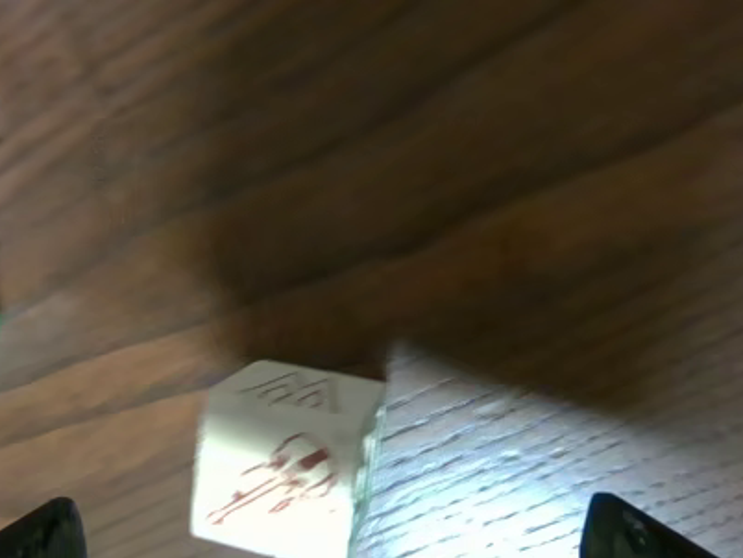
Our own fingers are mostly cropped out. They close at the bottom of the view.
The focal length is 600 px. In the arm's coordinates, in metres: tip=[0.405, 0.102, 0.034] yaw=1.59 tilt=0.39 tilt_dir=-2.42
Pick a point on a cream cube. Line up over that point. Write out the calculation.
Cream cube: pixel (287, 462)
Spot straight below the gripper: (341, 512)
Gap right in the image ≈ -0.010 m
Gap up in the image ≈ 0.009 m
Image right, in the arm's axes = (cos(yaw), sin(yaw)) = (cos(1.59), sin(1.59)) = (-0.019, 1.000)
Image up, in the arm's axes = (-sin(yaw), cos(yaw)) = (-1.000, -0.019)
Move = gap right × image right + gap up × image up = -0.010 × (-0.019, 1.000) + 0.009 × (-1.000, -0.019) = (-0.009, -0.010) m
Target = tip + move = (0.405, 0.102) + (-0.009, -0.010) = (0.396, 0.092) m
Distance to move = √((-0.009)² + (-0.010)²) = 0.013 m
Lined up already (within 0.02 m)? 0.013 < 0.02, so yes
